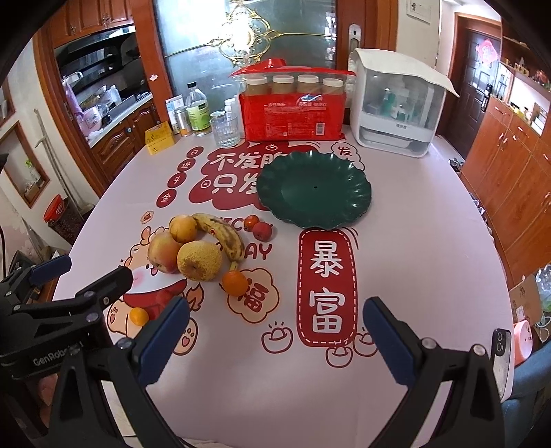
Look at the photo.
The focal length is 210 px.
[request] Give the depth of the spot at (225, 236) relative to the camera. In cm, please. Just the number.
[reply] 34.4
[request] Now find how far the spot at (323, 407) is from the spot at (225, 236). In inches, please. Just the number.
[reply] 12.0
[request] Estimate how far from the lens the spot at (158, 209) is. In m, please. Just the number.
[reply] 0.441
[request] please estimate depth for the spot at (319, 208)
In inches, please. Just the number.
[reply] 15.7
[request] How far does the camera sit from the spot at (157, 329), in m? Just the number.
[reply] 0.078
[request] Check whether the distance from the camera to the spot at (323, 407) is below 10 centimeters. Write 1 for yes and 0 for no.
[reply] 0
